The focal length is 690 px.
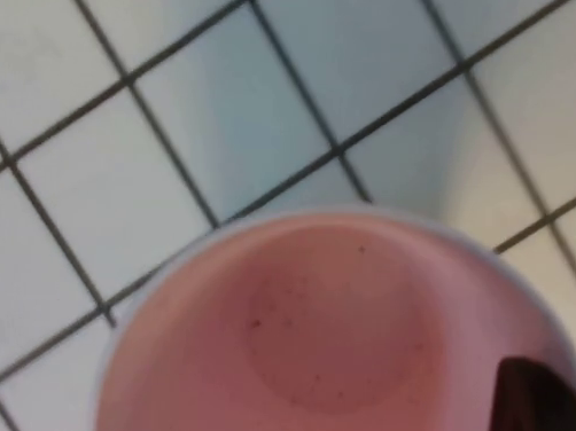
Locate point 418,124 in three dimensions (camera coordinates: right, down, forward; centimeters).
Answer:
(4.0, -2.8, 21.7)

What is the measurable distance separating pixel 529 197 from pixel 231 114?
9.7cm

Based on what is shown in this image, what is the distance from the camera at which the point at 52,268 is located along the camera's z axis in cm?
22.1

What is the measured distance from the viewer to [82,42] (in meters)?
0.21

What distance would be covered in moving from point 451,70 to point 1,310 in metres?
0.16

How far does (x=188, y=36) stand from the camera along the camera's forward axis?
0.21 m

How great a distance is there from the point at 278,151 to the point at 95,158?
58mm

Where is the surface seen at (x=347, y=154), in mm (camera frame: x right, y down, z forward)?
(19, -19, 218)

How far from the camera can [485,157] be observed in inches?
8.59

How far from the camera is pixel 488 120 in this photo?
21.7 centimetres

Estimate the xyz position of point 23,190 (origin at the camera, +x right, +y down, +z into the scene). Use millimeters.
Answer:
(-84, -8, 219)

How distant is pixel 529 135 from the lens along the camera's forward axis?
21.7cm

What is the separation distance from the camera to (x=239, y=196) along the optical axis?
219mm

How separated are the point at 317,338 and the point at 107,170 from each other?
8.5cm

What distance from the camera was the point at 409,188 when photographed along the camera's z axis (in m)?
0.22

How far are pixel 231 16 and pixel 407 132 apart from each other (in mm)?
65

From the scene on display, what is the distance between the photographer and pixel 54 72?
0.707 ft
